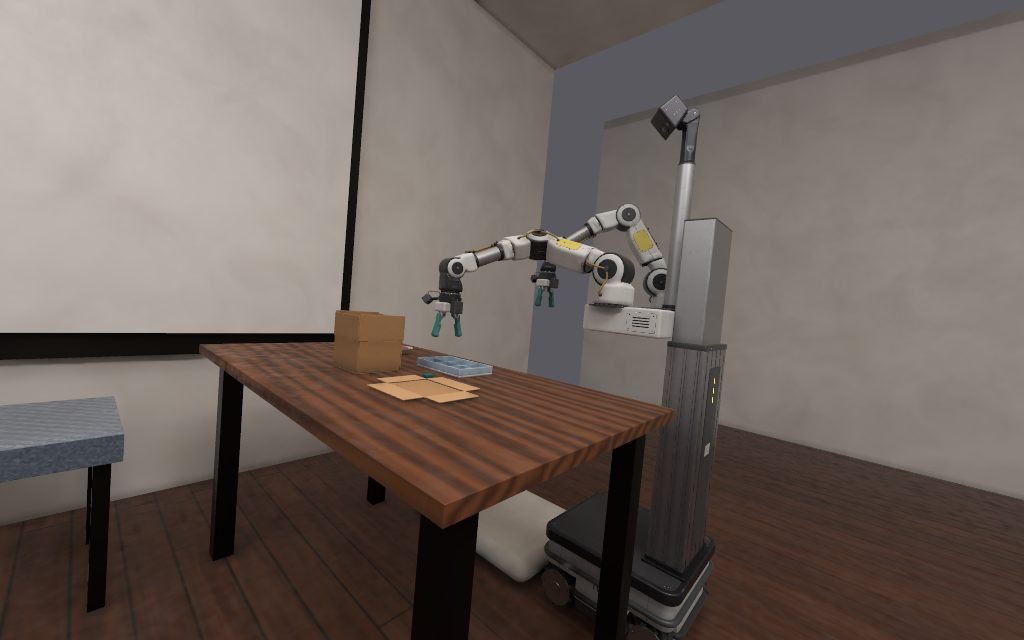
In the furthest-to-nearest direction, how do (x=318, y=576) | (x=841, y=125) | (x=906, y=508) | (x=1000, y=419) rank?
(x=841, y=125) > (x=1000, y=419) > (x=906, y=508) > (x=318, y=576)

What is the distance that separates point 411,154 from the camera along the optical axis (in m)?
2.517

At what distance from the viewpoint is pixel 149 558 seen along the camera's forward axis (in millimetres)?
1326

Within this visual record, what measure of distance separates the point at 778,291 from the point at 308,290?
368.8cm

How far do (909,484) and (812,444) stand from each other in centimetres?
65.4

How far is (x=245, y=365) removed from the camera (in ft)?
3.510

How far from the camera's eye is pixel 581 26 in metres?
2.933

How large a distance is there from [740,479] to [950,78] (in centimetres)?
323.0

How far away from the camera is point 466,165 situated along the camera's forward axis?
2.861 m

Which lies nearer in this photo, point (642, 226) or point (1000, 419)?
point (642, 226)

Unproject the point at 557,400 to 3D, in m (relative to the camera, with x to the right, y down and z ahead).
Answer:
(0.115, 0.204, 0.985)

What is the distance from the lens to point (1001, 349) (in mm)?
2592

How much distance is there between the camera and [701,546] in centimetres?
122.3

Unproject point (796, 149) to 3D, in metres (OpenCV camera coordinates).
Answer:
(2.463, -1.476, 3.366)

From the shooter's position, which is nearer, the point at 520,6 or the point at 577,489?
the point at 577,489

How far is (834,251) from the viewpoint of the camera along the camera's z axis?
3.178m

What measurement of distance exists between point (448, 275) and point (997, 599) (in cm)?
242.1

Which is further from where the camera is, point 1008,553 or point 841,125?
point 841,125

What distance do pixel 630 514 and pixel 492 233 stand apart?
2.494 metres

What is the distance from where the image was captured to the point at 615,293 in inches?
43.91

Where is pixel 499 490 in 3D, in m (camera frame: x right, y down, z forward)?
(-0.016, 0.224, 0.512)

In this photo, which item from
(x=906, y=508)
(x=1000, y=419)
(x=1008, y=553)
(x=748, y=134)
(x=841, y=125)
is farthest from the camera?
(x=748, y=134)

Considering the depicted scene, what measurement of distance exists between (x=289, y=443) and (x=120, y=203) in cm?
132.3
